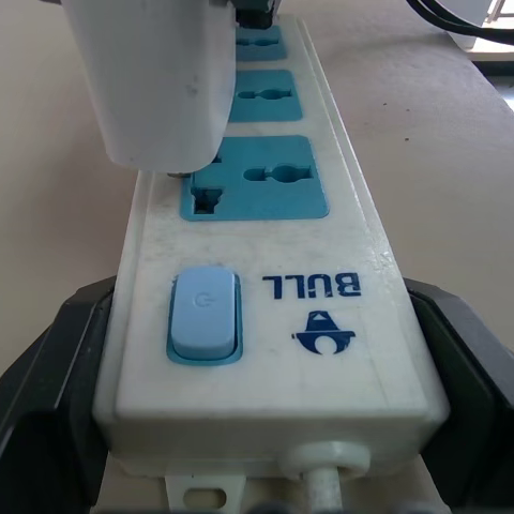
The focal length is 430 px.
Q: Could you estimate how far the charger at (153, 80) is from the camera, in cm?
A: 6.9 cm
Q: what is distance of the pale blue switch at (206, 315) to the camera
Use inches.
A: 2.8 in
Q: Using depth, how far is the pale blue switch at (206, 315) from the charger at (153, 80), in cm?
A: 4.0 cm
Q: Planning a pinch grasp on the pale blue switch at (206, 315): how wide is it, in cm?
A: 1.1 cm
